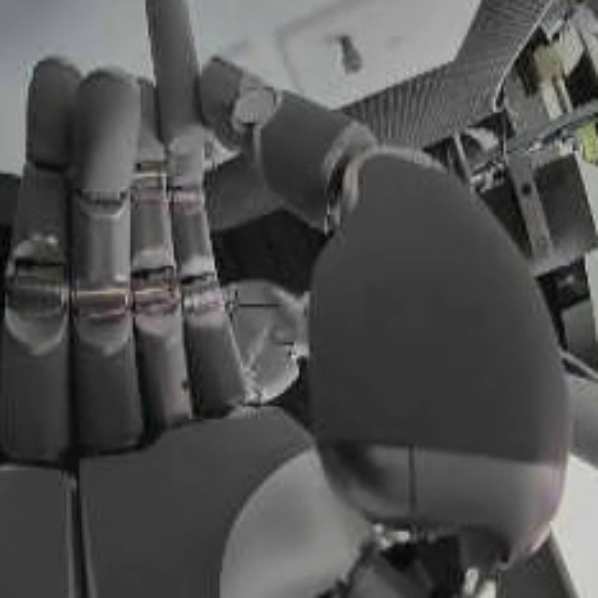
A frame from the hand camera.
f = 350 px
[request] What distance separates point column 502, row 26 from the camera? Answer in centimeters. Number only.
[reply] 27.1
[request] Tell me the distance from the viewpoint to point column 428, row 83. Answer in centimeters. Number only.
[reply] 35.5
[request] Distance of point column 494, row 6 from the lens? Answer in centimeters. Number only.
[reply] 23.1
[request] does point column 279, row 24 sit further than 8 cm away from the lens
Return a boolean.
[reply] true
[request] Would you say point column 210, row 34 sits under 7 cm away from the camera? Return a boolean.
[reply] false
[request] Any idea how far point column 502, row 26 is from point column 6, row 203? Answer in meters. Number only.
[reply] 0.514
